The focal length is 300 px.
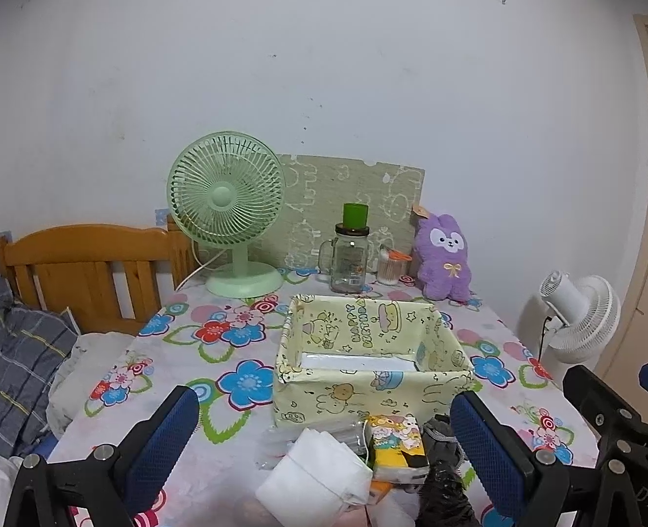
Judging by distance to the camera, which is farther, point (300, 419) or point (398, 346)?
point (398, 346)

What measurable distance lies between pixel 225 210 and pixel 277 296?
0.696ft

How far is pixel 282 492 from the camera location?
192 millimetres

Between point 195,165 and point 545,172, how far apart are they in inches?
36.01

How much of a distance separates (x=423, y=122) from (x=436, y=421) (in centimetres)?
66.8

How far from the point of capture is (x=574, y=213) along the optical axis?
2.417 ft

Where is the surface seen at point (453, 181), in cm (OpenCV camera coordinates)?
(33.2, -22.0, 71.4)

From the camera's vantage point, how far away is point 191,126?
0.65 m

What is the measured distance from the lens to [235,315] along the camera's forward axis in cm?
52.4

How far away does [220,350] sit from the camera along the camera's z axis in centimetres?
42.1

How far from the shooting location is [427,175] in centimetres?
71.0

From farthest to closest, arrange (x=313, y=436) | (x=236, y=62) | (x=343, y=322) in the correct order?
(x=236, y=62) > (x=343, y=322) > (x=313, y=436)

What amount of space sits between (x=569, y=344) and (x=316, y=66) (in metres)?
0.98

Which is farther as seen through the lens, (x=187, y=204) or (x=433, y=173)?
(x=433, y=173)

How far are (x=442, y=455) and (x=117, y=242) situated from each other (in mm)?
860

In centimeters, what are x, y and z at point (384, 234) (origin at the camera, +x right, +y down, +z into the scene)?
(15.4, -7.6, 75.6)

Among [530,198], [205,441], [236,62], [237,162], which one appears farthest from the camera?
[530,198]

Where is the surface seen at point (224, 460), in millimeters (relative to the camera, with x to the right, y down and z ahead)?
(-102, 194, 243)

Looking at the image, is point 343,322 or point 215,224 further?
point 215,224

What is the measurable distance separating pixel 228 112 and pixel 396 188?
45.1 cm

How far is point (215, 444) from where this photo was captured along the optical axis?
0.854 feet

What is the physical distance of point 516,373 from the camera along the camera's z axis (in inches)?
15.61

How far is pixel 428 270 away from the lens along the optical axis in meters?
0.66
